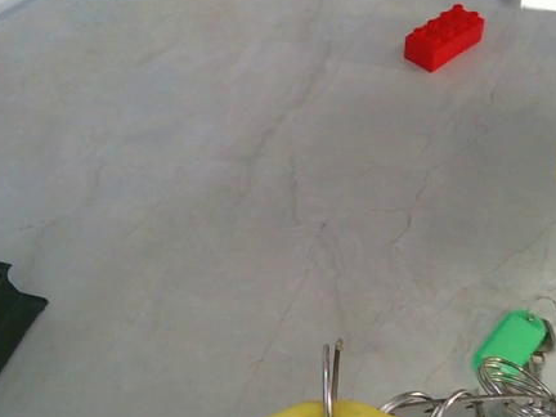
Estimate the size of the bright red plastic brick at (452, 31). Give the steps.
True span ≈ 6.6 cm
Endpoints: (409, 59), (478, 15)
Span in pixels = √((478 − 409)² + (59 − 15)²) = 82 px
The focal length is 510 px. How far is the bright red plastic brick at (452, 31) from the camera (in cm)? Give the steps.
Depth = focal length × true span ÷ span in pixels = 510 × 6.6 ÷ 82 = 41.0 cm
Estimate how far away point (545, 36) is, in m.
0.43
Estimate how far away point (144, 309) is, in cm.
29.4
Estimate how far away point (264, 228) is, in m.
0.32
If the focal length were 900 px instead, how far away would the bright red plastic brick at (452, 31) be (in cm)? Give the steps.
Depth = focal length × true span ÷ span in pixels = 900 × 6.6 ÷ 82 = 72.4 cm
